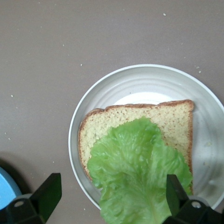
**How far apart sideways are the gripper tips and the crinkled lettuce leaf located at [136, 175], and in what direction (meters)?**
Right: 0.019 meters.

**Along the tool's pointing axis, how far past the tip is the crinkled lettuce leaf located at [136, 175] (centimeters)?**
About 0.6 centimeters.

